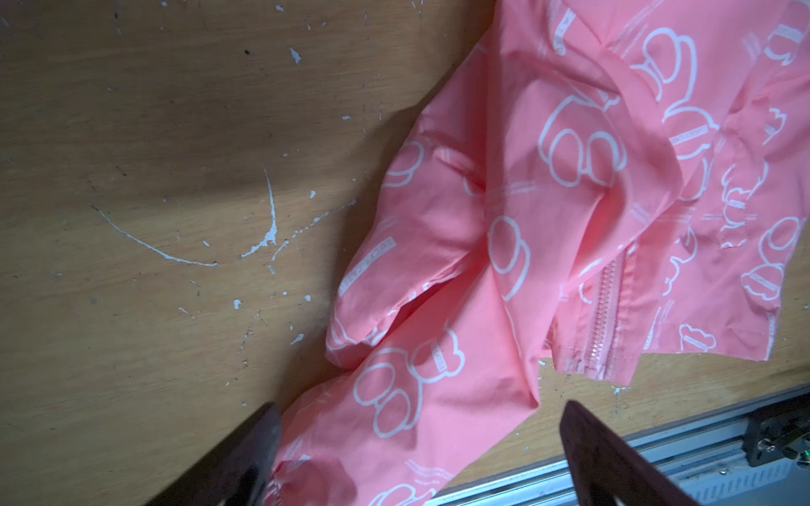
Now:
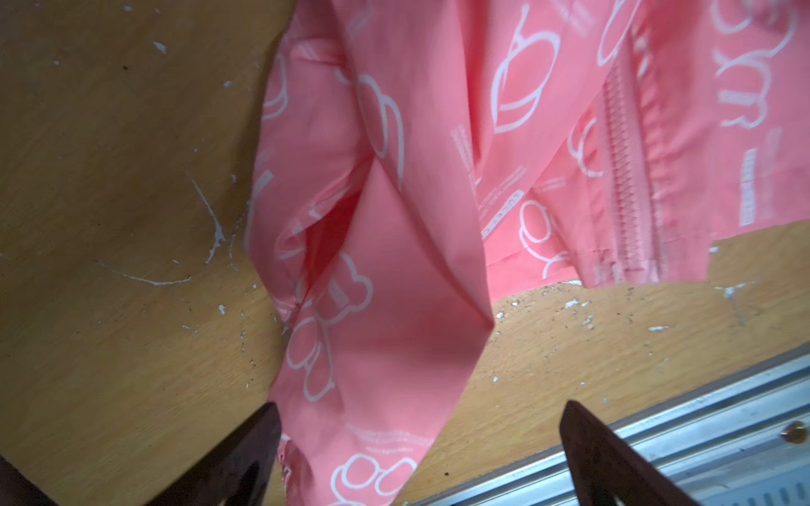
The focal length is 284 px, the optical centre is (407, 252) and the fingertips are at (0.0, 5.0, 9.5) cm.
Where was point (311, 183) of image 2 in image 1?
[427, 262]
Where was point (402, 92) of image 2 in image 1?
[537, 246]
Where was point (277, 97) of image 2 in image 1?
[403, 172]
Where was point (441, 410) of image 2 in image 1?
[471, 456]
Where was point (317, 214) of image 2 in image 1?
[426, 287]
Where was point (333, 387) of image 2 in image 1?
[406, 429]
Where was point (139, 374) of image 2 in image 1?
[86, 344]
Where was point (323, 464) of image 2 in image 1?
[370, 490]
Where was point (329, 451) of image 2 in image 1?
[381, 480]
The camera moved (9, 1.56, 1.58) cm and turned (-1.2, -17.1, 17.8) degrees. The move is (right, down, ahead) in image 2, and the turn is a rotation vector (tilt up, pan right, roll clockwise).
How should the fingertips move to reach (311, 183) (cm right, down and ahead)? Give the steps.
Match in image 1: (427, 262)
Lens distortion: small
Without the rotation = (427, 262) rotated by (1.2, 17.1, -17.8) degrees = (517, 236)
Shift in x = 517 - 311 = 206 px
Pixels from centre = 517 - 407 = 110 px
Depth = (focal length * move right - pixels from centre * move ahead) / shift = (284 * 9 - 110 * 1.58) / 206 = (2556 - 173.8) / 206 = 2382.2 / 206 = 11.6 cm
Right of the camera: about -3.9 cm
Down from the camera: about -2.6 cm
Offset = (right, down, depth) - fingertips = (-3.9, -2.6, 11.6) - (0.0, 5.0, 9.5) = (-3.9, -7.6, 2.1) cm
Between the fingers? no
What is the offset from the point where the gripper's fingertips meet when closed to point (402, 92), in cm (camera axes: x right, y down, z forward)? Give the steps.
Match in image 1: (537, 246)
Lens distortion: small
Without the rotation = (537, 246) rotated by (1.2, 17.1, -17.8) degrees = (647, 175)
Shift in x = 647 - 402 = 245 px
Pixels from centre = 647 - 407 = 240 px
Depth = (focal length * move right - pixels from centre * move ahead) / shift = (284 * 9 - 240 * 1.58) / 245 = (2556 - 379.2) / 245 = 2176.8 / 245 = 8.9 cm
Right of the camera: about -0.2 cm
Down from the camera: about -4.7 cm
Offset = (right, down, depth) - fingertips = (-0.2, -4.7, 8.9) - (0.0, 5.0, 9.5) = (-0.2, -9.7, -0.6) cm
Between the fingers? no
